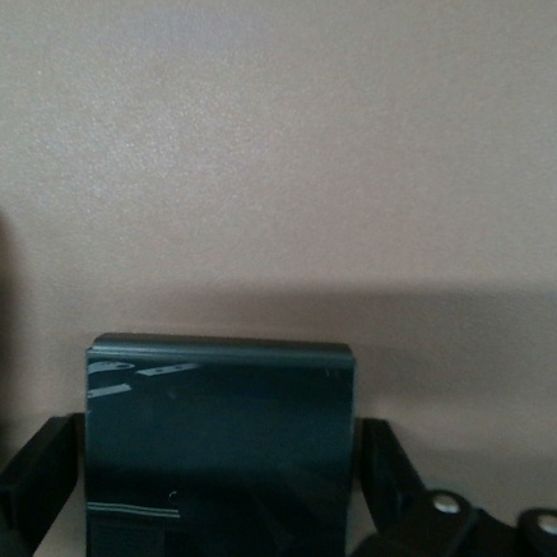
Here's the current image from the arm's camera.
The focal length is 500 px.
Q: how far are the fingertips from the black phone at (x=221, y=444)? 3.8 centimetres.
